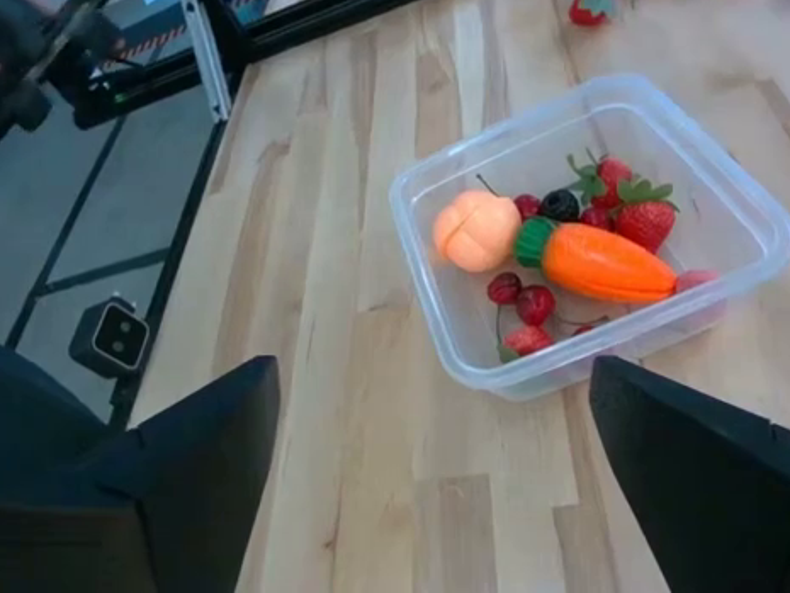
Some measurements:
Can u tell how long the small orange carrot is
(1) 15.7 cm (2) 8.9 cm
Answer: 2
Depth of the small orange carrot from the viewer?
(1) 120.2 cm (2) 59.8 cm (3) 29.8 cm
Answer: 3
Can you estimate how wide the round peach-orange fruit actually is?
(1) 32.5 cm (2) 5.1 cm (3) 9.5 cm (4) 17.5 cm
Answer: 2
